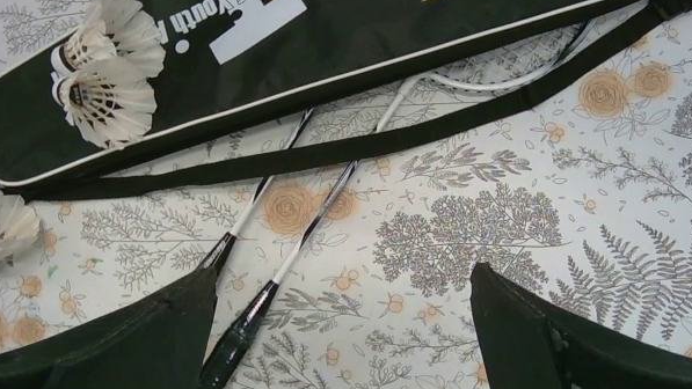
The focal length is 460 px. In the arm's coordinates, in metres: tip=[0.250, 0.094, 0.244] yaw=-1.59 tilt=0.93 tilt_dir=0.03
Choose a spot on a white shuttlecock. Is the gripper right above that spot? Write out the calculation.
White shuttlecock: pixel (108, 101)
Spot straight below the gripper: (363, 257)
Error right in the picture ≈ -0.205 m
Error up in the picture ≈ 0.126 m
Picture right, in the arm's axes = (cos(yaw), sin(yaw)) = (cos(-1.59), sin(-1.59)) = (-0.019, -1.000)
Picture up, in the arm's axes = (-sin(yaw), cos(yaw)) = (1.000, -0.019)
Move = error right × picture right + error up × picture up = -0.205 × (-0.019, -1.000) + 0.126 × (1.000, -0.019) = (0.130, 0.203) m
Target = tip + move = (0.250, 0.094) + (0.130, 0.203) = (0.380, 0.297) m
Distance to move = √(0.130² + 0.203²) = 0.241 m
Lined up (within 0.02 m)? 0.241 ≥ 0.02, so no
